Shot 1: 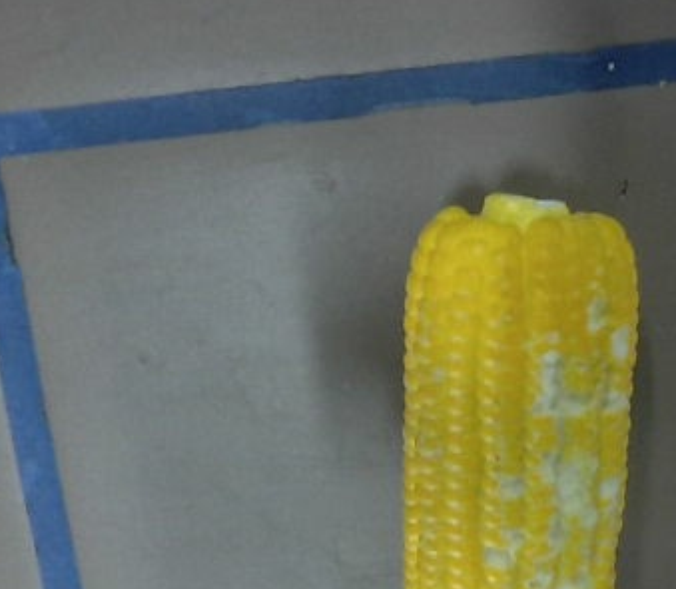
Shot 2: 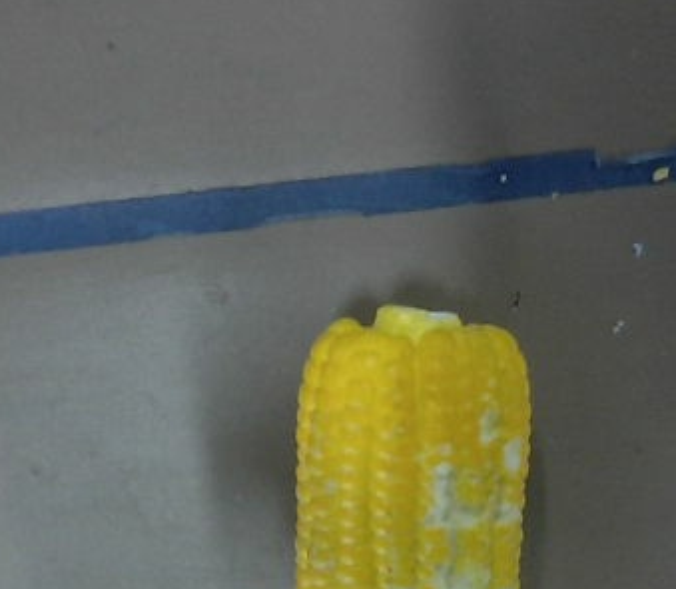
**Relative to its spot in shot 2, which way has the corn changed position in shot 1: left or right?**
right

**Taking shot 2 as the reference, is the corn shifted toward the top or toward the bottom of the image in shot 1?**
toward the top

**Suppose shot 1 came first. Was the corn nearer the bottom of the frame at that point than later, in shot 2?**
no

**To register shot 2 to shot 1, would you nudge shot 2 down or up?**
up

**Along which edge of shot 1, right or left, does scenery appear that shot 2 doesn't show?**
left

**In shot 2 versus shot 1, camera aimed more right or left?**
right

